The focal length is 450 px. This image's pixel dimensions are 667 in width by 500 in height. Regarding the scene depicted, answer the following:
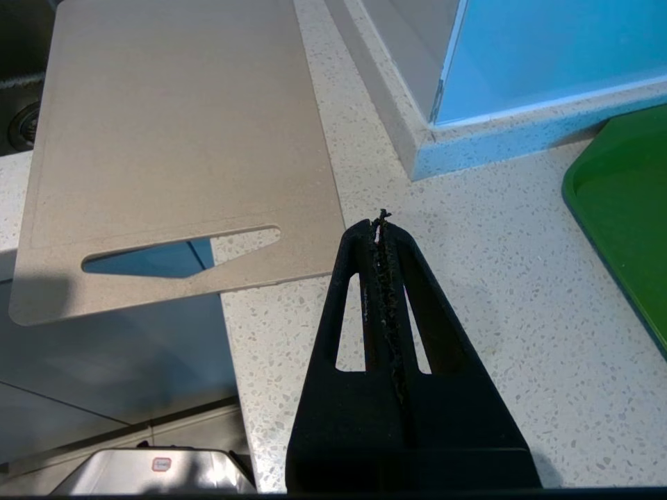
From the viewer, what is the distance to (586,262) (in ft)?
1.18

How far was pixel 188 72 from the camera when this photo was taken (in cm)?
44.3

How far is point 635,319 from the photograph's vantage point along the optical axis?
0.34 metres

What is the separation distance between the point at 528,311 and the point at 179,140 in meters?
0.33

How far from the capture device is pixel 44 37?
70.6 cm

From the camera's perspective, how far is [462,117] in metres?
0.35

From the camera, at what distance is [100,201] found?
0.38 metres

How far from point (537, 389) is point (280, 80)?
13.81 inches

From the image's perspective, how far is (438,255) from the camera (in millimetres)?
360

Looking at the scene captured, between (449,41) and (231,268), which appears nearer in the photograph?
(449,41)

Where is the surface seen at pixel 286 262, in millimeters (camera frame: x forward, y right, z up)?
(355, -38, -9)

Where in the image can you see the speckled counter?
(479,278)

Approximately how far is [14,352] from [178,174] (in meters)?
0.32

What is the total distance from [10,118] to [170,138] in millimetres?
495

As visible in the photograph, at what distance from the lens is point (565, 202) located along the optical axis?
372 millimetres

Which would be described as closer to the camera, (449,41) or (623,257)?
(449,41)

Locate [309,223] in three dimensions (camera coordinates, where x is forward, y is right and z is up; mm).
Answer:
(371, -21, 22)

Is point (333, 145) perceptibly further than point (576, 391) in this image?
Yes
